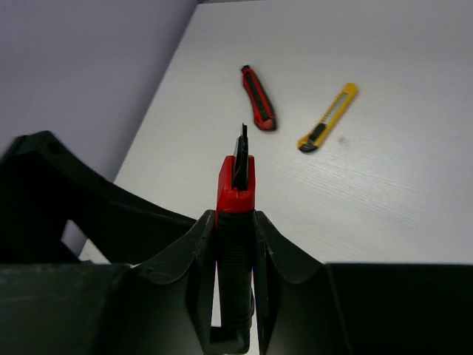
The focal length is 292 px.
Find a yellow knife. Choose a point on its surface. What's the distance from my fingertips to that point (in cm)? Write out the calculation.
Where the fingertips would meet: at (234, 216), depth ≈ 14.9 cm
Yellow knife: at (328, 117), depth ≈ 45.0 cm
Ahead = object depth − fingertip depth = 45.0 − 14.9 = 30.1 cm
Right of the fingertips ≈ 14.7 cm
Down from the fingertips ≈ -11.1 cm
Total distance = √(ahead² + right² + down²) = √(30.1² + 14.7² + (-11.1)²) = 35.3 cm
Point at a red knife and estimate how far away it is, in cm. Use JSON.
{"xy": [236, 197], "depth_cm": 11.3}
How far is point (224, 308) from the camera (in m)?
0.132
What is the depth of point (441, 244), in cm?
33.3
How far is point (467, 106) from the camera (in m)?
0.360
